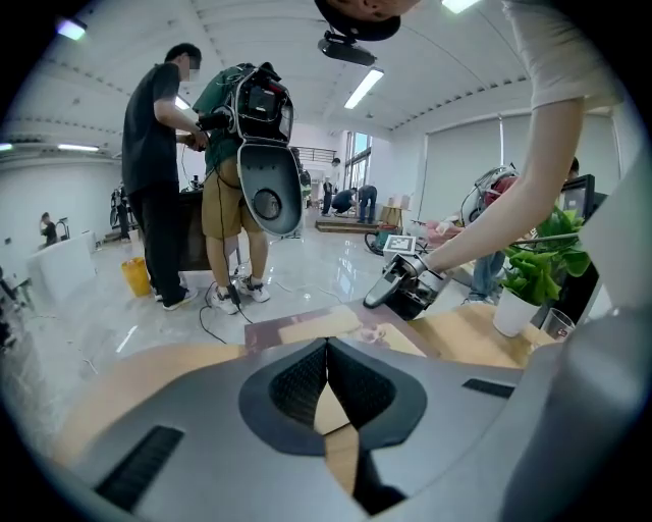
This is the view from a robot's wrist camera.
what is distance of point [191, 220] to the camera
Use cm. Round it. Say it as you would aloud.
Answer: ninety-one centimetres
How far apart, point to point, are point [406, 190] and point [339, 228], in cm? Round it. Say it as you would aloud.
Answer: one hundred seventy-nine centimetres
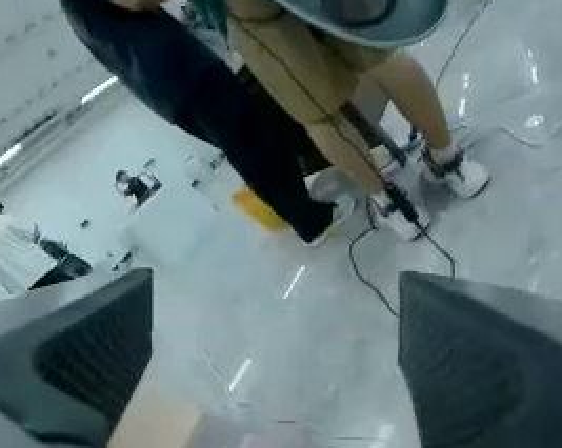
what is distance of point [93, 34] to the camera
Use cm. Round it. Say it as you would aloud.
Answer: eighty-four centimetres
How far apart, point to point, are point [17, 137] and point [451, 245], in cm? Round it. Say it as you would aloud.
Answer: five hundred sixty-six centimetres
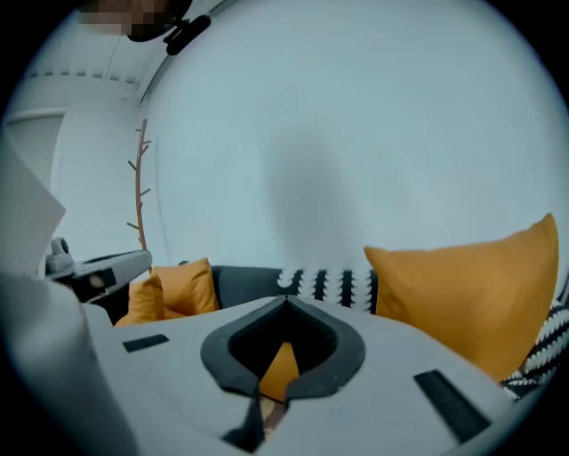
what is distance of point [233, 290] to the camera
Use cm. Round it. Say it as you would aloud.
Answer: forty-three centimetres
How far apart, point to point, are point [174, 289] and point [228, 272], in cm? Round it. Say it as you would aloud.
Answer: twenty-one centimetres
